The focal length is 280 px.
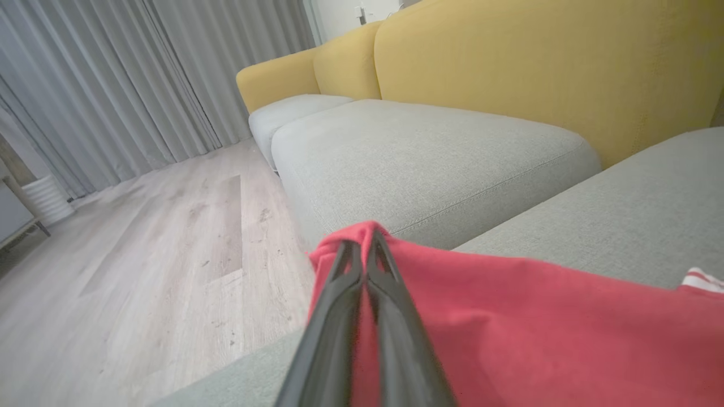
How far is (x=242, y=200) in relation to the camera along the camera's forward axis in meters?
1.587

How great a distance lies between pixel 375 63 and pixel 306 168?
92.5 centimetres

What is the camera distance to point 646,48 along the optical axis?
0.444 meters

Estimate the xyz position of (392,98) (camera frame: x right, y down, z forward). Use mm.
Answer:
(145, -563, 1310)

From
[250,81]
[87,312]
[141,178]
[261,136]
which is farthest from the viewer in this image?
[141,178]

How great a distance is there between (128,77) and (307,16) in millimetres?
1924

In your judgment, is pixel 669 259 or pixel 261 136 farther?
pixel 261 136

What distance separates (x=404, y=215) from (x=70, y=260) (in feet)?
6.561

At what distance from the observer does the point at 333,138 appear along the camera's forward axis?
79.0 cm

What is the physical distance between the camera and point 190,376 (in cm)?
67.6

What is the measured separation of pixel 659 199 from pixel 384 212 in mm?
319

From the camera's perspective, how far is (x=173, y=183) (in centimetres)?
228.5

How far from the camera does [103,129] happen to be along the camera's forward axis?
2.667 metres

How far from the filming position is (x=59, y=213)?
2.143m

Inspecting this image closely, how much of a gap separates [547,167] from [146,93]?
3.505m

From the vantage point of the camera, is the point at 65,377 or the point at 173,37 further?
the point at 173,37

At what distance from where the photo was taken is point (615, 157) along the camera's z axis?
54.9 cm

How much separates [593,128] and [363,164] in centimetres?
48.6

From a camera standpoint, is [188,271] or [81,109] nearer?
[188,271]

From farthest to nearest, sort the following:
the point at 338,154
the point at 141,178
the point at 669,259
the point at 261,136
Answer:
the point at 141,178 → the point at 261,136 → the point at 338,154 → the point at 669,259

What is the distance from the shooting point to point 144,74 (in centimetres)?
260.0

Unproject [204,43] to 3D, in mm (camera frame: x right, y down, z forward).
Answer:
(-1589, -1745, 2702)

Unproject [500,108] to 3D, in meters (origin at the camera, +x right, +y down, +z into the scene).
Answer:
(0.382, -0.299, 0.755)
